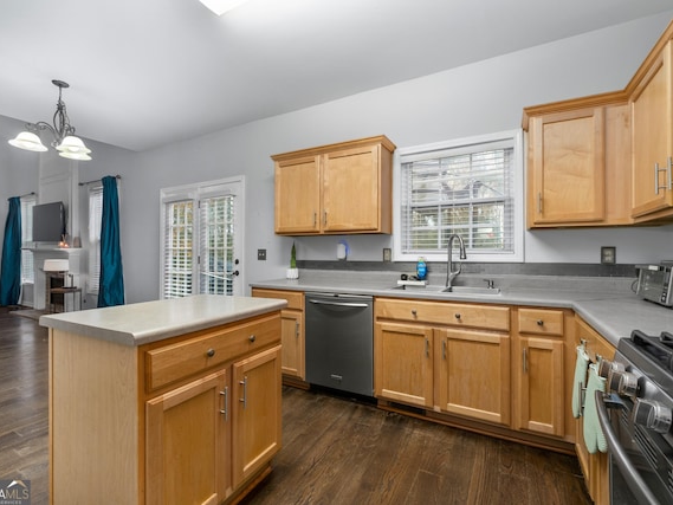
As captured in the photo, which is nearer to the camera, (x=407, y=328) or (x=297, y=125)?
(x=407, y=328)

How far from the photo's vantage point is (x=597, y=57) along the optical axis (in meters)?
2.31

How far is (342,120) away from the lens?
327cm

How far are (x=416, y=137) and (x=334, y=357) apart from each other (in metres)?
1.99

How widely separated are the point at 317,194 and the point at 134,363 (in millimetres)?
2145

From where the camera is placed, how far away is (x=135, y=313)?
1.38m

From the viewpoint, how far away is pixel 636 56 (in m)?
2.22

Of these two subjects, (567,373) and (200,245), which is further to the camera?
(200,245)

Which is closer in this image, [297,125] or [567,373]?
[567,373]

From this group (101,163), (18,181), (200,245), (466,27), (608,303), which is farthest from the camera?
(18,181)

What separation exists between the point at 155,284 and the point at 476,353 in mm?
4391

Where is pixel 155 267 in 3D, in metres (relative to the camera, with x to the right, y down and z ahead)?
(-2.62, 0.22, 4.73)

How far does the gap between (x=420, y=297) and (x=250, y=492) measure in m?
1.47

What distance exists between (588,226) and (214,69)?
3067 millimetres

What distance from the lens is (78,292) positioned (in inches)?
229

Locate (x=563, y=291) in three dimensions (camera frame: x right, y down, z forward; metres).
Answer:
(1.59, 0.27, 2.32)

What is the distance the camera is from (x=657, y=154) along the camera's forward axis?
1640mm

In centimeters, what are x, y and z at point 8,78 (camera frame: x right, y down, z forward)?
(-296, -157, 294)

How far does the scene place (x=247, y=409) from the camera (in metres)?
1.50

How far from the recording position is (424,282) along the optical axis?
2.67 metres

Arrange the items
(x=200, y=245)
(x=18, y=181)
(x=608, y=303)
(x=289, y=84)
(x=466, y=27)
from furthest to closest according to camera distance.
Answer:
(x=18, y=181) → (x=200, y=245) → (x=289, y=84) → (x=466, y=27) → (x=608, y=303)

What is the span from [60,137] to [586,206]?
4.61 metres

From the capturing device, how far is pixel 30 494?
61.7 inches
